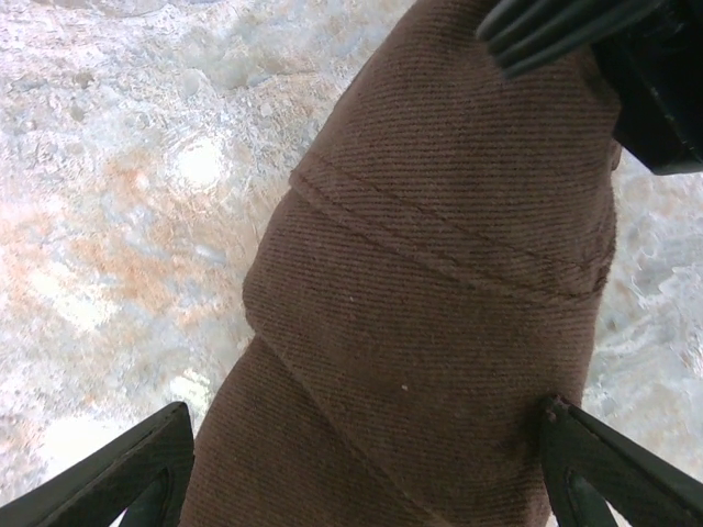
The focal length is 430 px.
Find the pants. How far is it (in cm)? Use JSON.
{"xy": [441, 296], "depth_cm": 9.2}
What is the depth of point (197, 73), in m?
0.167
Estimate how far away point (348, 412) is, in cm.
9.7
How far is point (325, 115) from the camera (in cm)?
17.4
